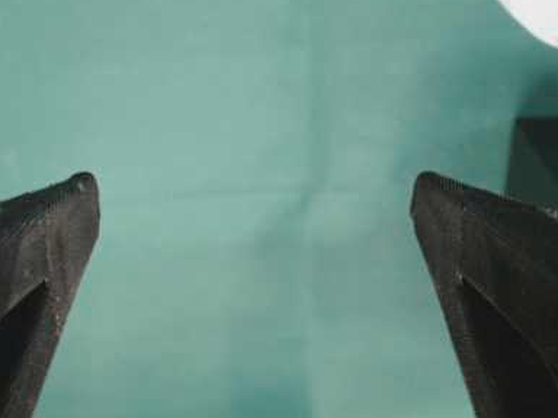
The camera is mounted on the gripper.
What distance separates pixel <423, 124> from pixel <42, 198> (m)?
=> 0.308 meters
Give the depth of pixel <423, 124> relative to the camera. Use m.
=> 0.430 meters
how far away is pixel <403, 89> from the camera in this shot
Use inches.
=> 16.5 inches
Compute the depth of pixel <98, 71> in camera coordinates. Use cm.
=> 40.2 centimeters
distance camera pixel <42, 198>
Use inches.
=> 5.6 inches
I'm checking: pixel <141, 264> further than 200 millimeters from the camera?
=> yes
